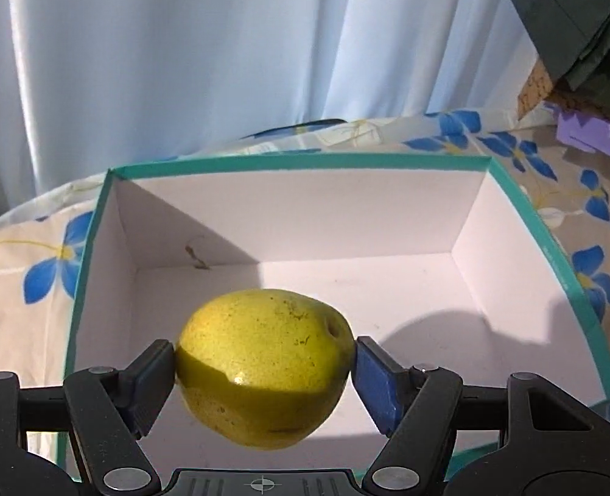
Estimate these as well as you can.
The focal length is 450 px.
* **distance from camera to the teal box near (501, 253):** 323 millimetres
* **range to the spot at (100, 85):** 369 millimetres
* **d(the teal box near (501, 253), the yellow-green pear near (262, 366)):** 261 millimetres
